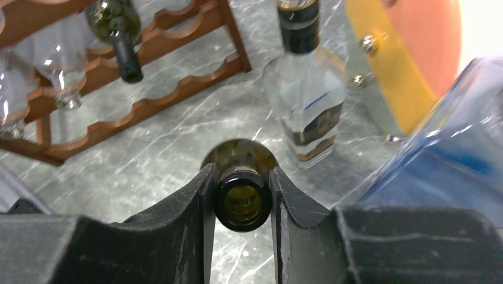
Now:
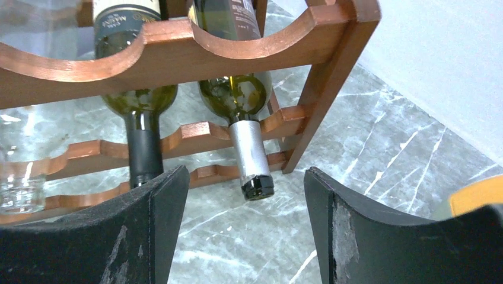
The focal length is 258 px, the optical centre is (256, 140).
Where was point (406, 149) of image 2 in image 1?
[338, 8]
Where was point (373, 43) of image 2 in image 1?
out of view
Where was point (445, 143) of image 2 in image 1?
out of view
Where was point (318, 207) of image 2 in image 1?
on the gripper
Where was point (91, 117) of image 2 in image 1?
hidden
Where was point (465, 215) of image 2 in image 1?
on the gripper
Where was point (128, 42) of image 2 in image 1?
out of view
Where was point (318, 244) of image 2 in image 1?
on the gripper
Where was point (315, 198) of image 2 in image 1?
on the gripper
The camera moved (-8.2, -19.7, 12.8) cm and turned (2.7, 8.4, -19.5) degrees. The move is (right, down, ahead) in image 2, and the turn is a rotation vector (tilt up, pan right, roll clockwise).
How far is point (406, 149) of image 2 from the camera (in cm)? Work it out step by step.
In image 1: (338, 8)
Lens distortion: small
With the camera's turn undone = (338, 8) rotated by (-2.7, -8.4, 19.5) degrees = (332, 55)
Shift in y = 55 − 149 = -94 px
Pixels from centre = 55 − 140 = -85 px
Depth = (focal length × move down − pixels from centre × move ahead) ÷ shift = (258 × (-19.7) − (-85) × 12.8) ÷ (-94) = (-5082.6 − (-1088)) ÷ (-94) = -3994.6 ÷ (-94) = 42.5 cm
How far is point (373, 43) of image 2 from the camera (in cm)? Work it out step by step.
In image 1: out of view, so can't triangulate
Depth ≈ 45.8 cm
